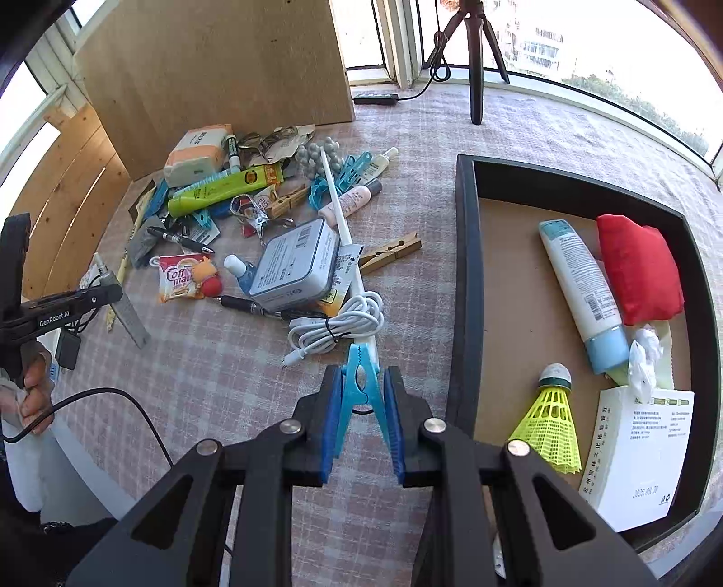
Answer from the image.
Given the yellow shuttlecock at <551, 420> and the grey tin at <296, 267>, the farther one from the lens is the grey tin.
Given point <243, 287> and the white tube at <583, 289>, the farther one from the lens is point <243, 287>.
Given the blue clothespin at <362, 393> and the black tray at <466, 280>, the farther one from the lens is the black tray.
Given point <333, 482> and point <527, 423>, the farther one from the lens is point <333, 482>.
